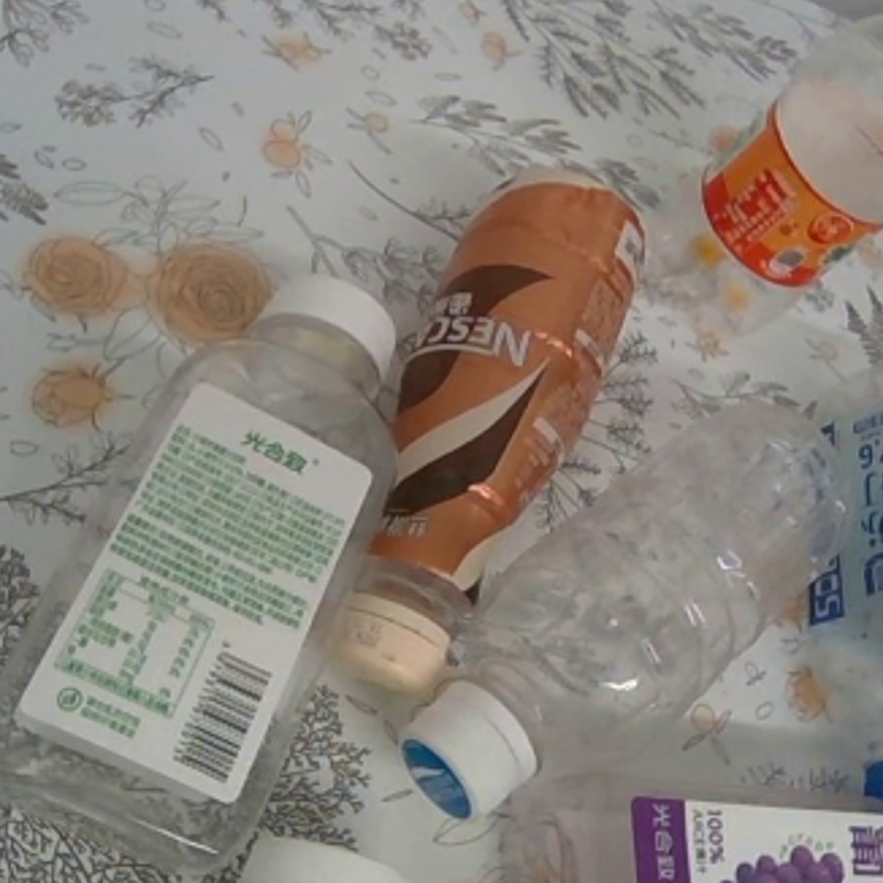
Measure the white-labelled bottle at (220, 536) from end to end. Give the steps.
True span ≈ 15.6 cm
Edges: (90, 830), (334, 280)
Apparent span = √((334 - 90)² + (830 - 280)²) = 602 px
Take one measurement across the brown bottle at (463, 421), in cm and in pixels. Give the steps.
True span ≈ 5.0 cm
Edges: (400, 395), (560, 463)
Apparent span = √((560 - 400)² + (463 - 395)²) = 174 px
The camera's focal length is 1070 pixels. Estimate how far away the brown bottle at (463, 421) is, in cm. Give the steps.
Depth = focal length × true span / apparent span = 1070 × 5.0 / 174 = 30.7 cm
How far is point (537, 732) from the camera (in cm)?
27.6
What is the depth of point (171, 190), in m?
0.343
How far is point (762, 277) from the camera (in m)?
0.375
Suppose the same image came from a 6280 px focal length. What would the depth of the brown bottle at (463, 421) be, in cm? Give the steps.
Depth = focal length × true span / apparent span = 6280 × 5.0 / 174 = 180.5 cm
